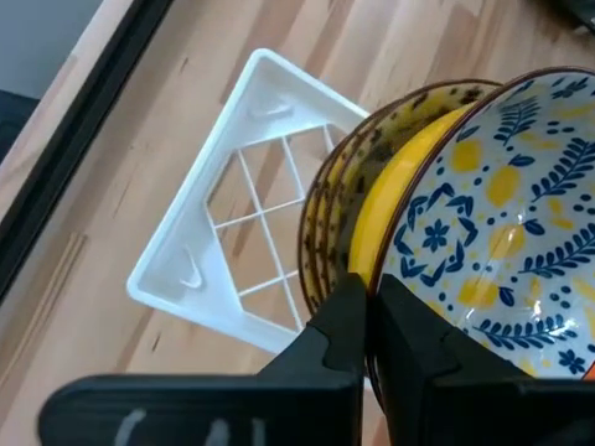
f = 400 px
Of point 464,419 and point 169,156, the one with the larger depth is point 169,156.
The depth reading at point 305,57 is 38.0 centimetres.
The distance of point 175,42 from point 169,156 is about 9.8 centimetres.
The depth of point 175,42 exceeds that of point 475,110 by 25.1 centimetres.
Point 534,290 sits 15.2 centimetres from the camera.
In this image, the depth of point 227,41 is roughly 36.2 centimetres.
